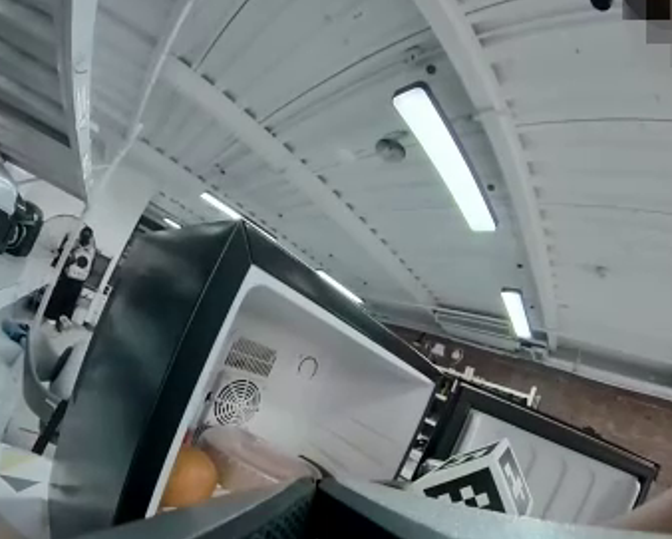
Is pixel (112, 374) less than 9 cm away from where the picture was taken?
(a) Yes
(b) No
(b) No
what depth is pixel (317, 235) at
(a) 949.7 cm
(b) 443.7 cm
(b) 443.7 cm
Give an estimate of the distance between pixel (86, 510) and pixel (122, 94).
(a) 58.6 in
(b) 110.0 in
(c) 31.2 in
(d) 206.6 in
(a) 58.6 in
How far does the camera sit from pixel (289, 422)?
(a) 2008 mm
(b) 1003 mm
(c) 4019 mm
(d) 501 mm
(d) 501 mm
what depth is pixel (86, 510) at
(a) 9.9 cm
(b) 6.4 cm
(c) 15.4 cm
(c) 15.4 cm
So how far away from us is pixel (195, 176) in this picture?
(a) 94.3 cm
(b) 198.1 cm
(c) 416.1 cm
(c) 416.1 cm
